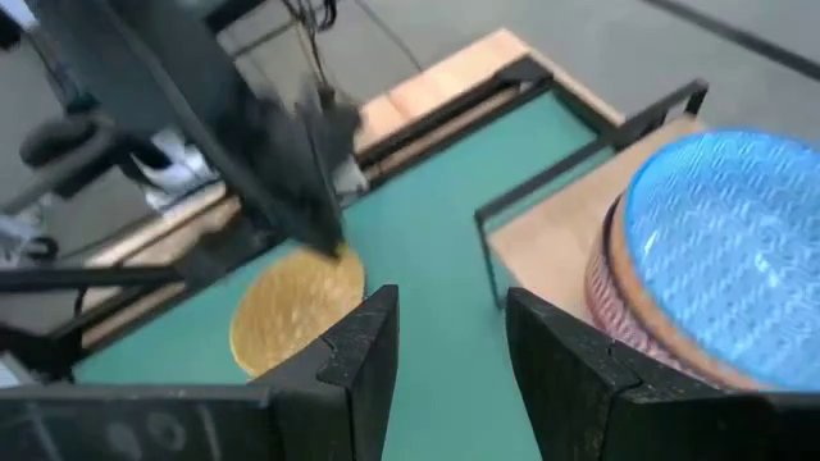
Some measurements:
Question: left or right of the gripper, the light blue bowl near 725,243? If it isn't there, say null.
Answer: Right

